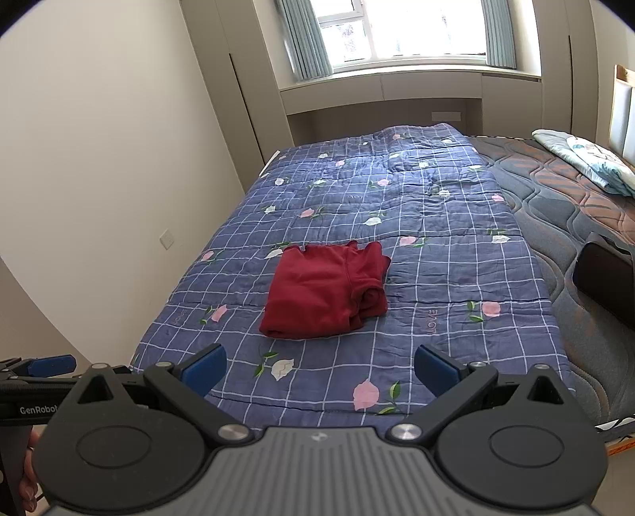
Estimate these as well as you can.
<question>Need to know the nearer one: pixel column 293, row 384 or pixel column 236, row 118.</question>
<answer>Pixel column 293, row 384 is in front.</answer>
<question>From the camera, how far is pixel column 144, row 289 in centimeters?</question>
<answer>141.0 centimeters, roughly.</answer>
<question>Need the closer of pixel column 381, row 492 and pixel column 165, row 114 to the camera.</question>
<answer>pixel column 381, row 492</answer>
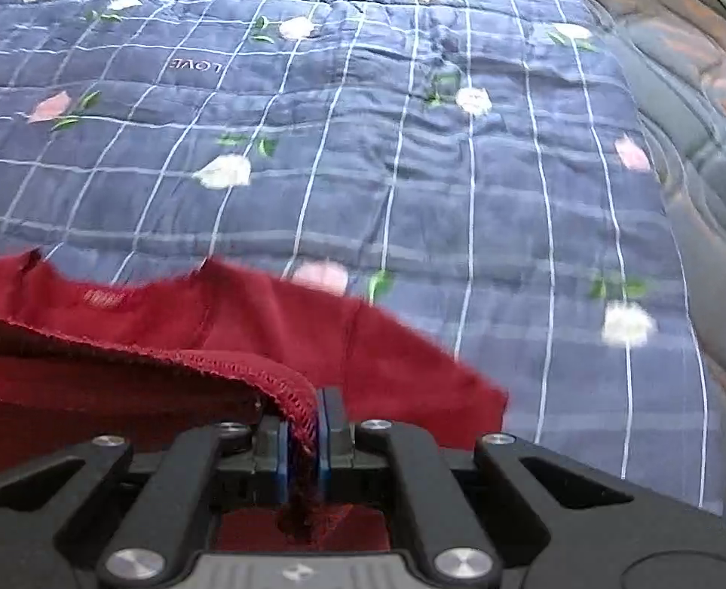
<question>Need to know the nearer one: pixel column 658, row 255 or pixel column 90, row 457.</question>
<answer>Pixel column 90, row 457 is in front.</answer>
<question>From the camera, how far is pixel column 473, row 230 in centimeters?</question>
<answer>44.3 centimeters, roughly.</answer>
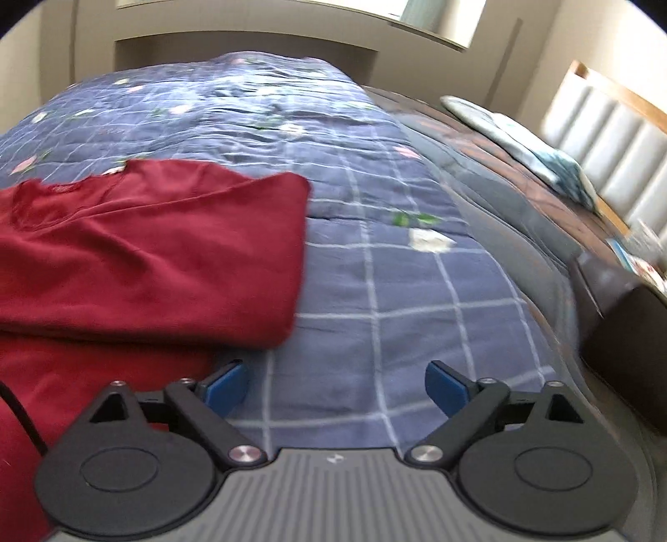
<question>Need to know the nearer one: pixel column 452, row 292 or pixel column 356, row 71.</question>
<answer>Pixel column 452, row 292 is in front.</answer>
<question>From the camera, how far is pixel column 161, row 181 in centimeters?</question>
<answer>24.2 centimeters, roughly.</answer>
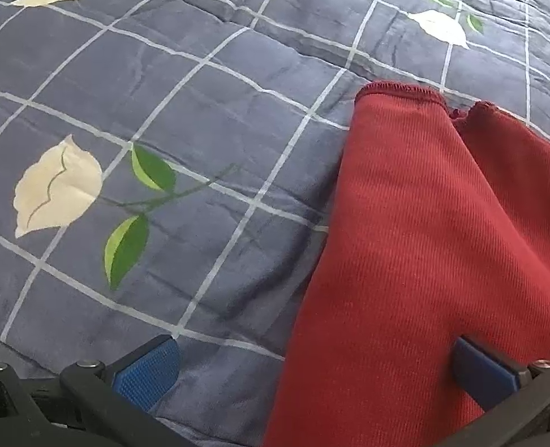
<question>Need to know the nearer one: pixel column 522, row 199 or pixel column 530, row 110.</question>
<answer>Pixel column 522, row 199 is in front.</answer>
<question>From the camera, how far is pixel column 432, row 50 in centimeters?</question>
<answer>27.5 centimeters, roughly.</answer>
